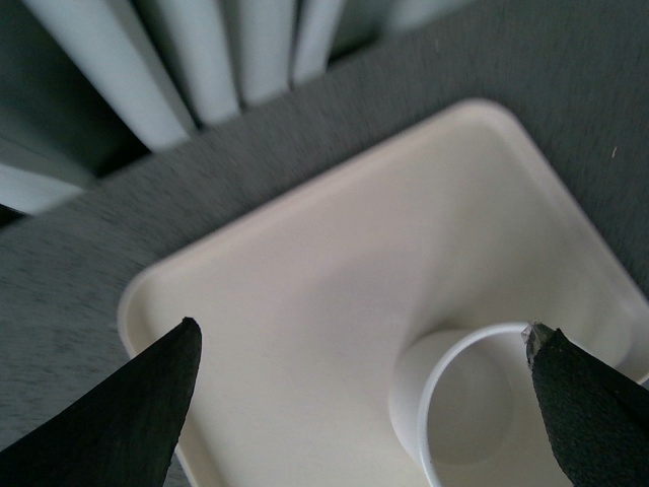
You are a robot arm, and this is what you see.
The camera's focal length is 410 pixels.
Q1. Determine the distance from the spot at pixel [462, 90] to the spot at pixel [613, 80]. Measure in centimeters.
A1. About 12cm apart.

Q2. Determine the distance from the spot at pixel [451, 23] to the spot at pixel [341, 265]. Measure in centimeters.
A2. About 22cm apart.

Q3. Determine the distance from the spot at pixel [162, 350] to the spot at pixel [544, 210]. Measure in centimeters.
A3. About 28cm apart.

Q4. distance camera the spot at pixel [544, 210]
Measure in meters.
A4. Depth: 0.29m.

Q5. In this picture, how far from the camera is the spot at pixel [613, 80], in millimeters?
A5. I'd estimate 318mm.

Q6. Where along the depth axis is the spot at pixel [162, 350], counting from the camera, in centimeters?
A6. It's about 9cm away.

